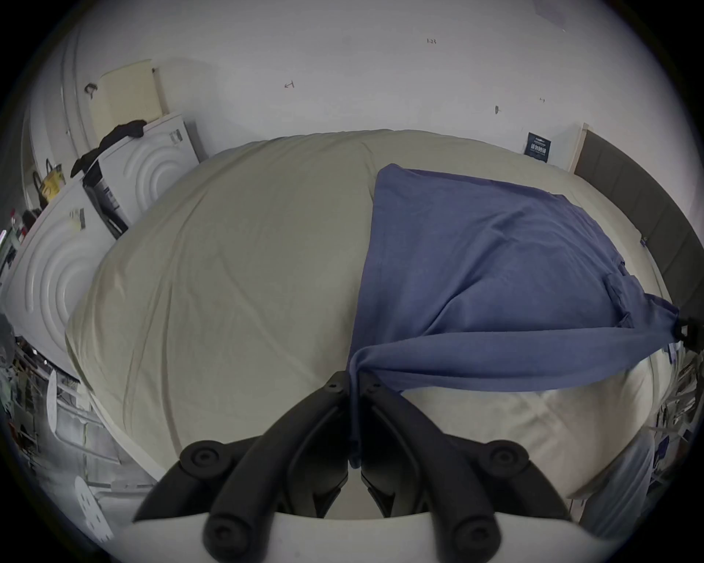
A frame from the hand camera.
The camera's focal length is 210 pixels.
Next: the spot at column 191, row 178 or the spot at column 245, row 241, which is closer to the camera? It's the spot at column 245, row 241.
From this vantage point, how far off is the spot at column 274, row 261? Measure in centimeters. Roughly 26.6 cm.
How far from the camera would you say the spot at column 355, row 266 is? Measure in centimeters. I'd say 25.1 cm.
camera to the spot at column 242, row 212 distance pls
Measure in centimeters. I'd estimate 35.8 cm.
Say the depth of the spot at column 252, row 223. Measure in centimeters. It's roughly 32.8 cm from the lens.
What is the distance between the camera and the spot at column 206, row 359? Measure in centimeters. Somewhere near 18.7 cm.
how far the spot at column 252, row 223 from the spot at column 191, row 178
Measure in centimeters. I get 61.0 cm.
